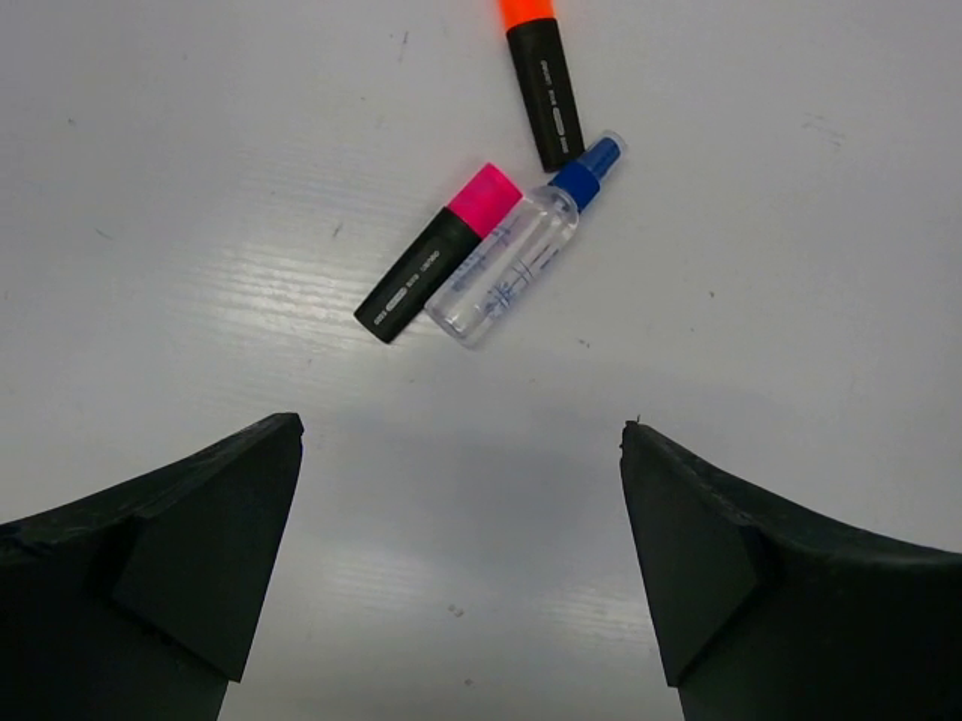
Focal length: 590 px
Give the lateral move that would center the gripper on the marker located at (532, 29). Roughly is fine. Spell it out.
right three centimetres
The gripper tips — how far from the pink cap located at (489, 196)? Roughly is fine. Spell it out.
eighteen centimetres
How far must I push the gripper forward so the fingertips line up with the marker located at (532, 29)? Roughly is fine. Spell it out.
twenty-four centimetres
